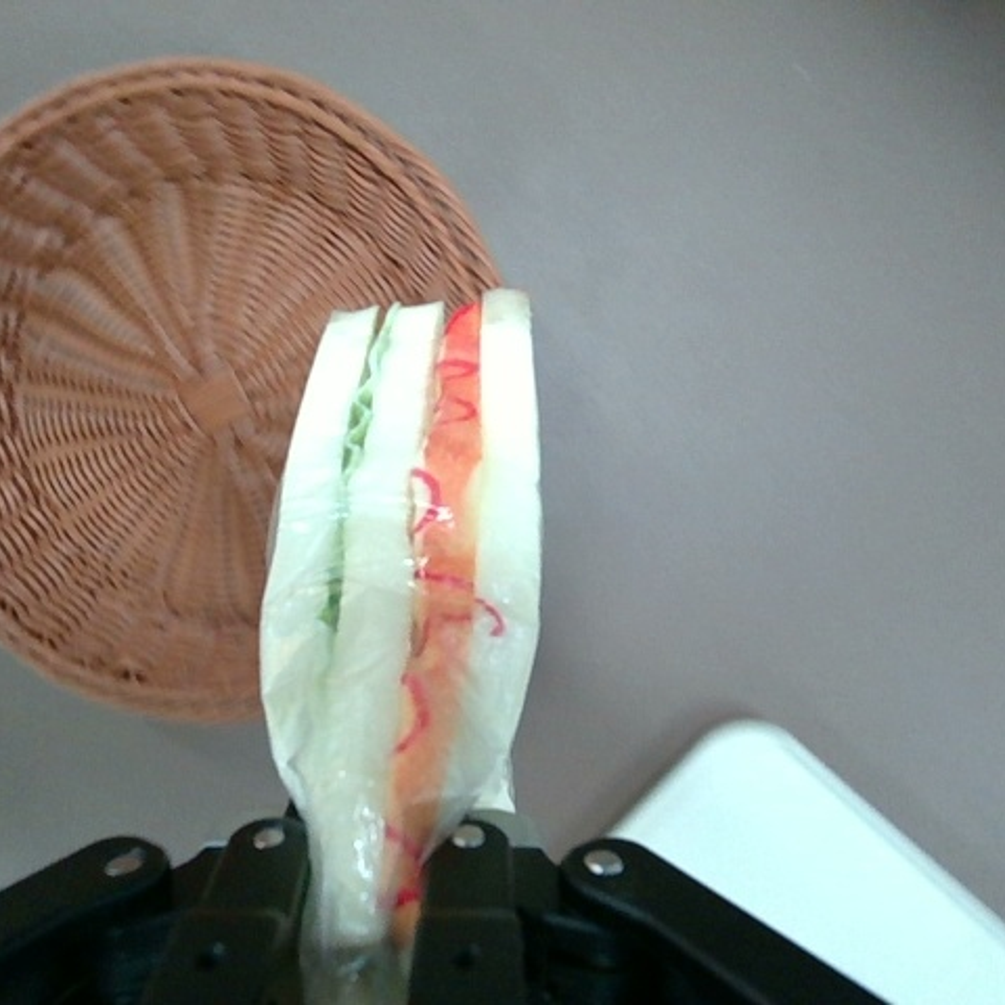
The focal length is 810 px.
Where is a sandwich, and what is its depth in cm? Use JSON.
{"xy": [407, 629], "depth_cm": 12.9}
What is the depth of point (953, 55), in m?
0.380
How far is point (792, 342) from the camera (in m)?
0.399
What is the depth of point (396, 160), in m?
0.344
